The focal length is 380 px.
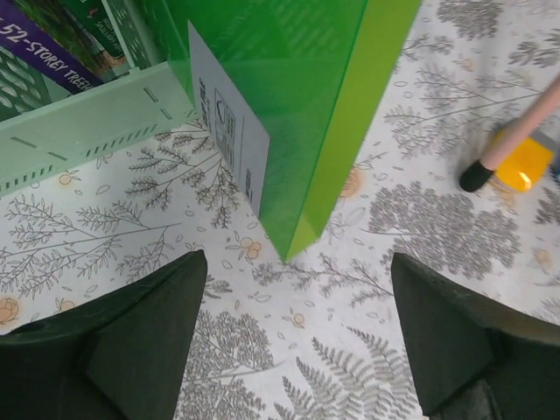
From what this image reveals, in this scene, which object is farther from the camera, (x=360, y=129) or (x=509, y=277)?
(x=509, y=277)

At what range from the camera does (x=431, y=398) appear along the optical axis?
10.1cm

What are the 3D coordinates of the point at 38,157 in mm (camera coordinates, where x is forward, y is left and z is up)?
(261, 162, 35)

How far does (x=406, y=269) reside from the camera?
126 millimetres

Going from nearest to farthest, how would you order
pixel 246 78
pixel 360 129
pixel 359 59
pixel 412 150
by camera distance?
pixel 359 59, pixel 360 129, pixel 246 78, pixel 412 150

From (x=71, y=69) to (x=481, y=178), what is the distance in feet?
0.962

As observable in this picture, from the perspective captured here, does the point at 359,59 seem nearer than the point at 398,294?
Yes

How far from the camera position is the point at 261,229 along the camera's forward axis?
30.0 cm

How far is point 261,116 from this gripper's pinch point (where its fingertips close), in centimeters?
5.8

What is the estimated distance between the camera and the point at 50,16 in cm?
21.3

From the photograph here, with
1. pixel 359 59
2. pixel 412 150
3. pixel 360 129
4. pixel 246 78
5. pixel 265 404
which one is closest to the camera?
pixel 359 59

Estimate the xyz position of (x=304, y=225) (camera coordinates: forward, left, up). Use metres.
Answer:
(0.136, -0.009, -0.006)

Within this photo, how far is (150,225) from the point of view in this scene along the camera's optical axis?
0.298 metres

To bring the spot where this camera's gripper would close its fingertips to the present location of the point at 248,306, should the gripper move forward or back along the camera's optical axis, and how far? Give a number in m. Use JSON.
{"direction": "forward", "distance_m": 0.146}

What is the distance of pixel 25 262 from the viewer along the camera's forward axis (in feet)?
0.963

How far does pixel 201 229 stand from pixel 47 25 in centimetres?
15.9

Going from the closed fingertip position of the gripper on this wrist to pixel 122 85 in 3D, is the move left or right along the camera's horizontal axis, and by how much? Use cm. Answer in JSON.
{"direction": "left", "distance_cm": 9.6}

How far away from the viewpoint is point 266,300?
0.968 feet

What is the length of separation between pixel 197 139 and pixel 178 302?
209 mm

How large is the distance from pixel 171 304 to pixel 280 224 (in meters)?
0.052

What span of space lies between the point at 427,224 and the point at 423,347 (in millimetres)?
212

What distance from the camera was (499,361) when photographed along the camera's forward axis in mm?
66

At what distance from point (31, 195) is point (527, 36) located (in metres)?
0.436

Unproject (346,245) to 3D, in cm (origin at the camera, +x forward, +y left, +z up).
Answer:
(30.0, -5.3, -2.9)

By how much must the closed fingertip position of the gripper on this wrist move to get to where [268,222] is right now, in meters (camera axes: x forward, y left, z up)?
(0.010, 0.012, 0.015)

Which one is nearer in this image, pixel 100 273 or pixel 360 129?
pixel 360 129

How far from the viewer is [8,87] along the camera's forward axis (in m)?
0.246
